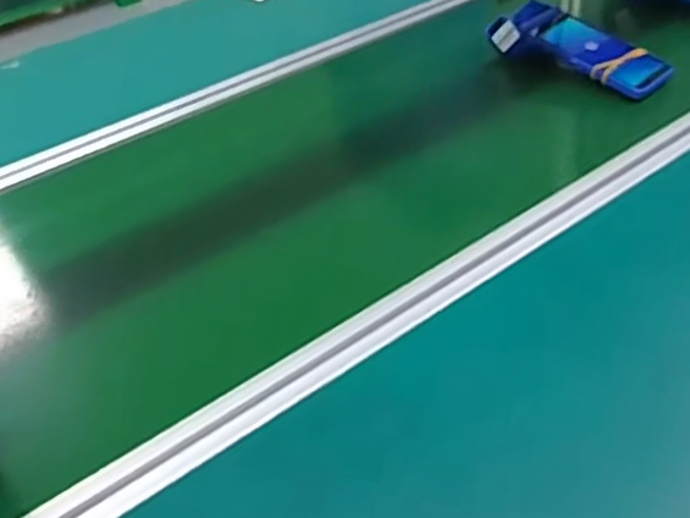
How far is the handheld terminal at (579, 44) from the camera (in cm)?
92.6
